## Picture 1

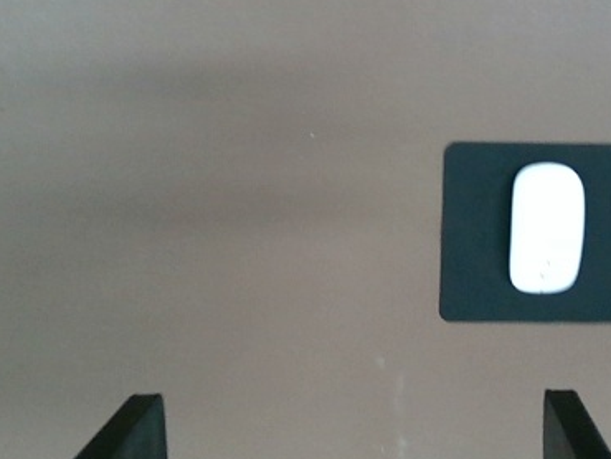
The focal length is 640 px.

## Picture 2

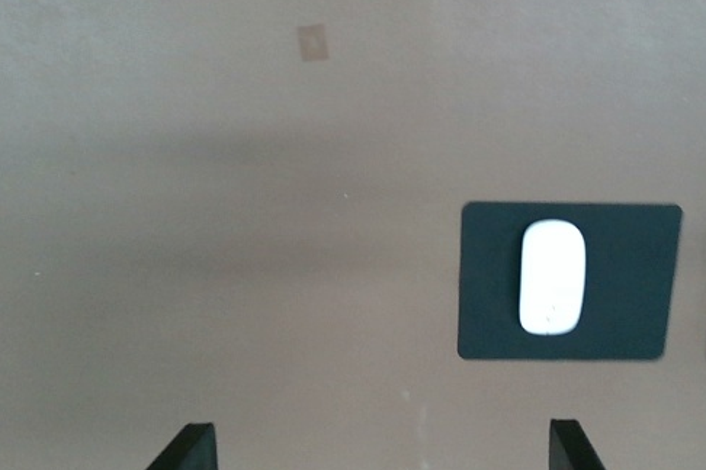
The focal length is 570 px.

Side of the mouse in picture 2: right.
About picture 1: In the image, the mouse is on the right.
